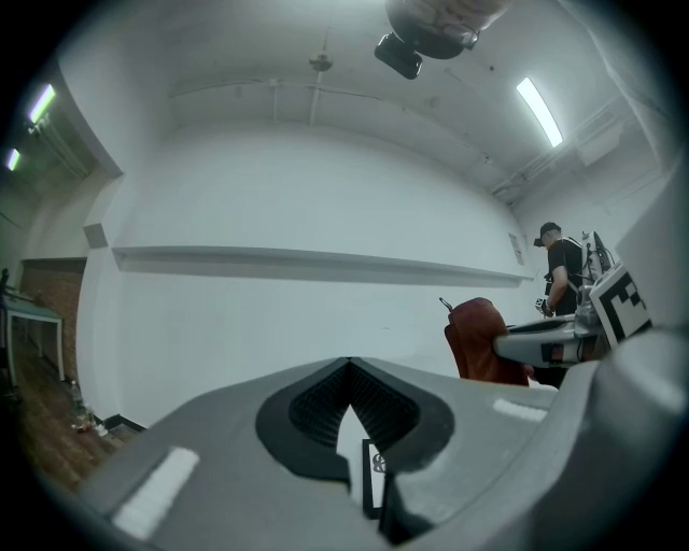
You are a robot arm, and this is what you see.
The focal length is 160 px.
Looking at this photo, is point (420, 225) or the cloth at (480, 339) farther from where the picture was taken?
Point (420, 225)
From this vantage point, how far off is point (271, 310) (meters)?
About 0.93 m
Which object, point (342, 141) or point (388, 220), has more distance to the camera?
Point (342, 141)
Quick one: depth of point (455, 291) (meters)?
About 1.36 m
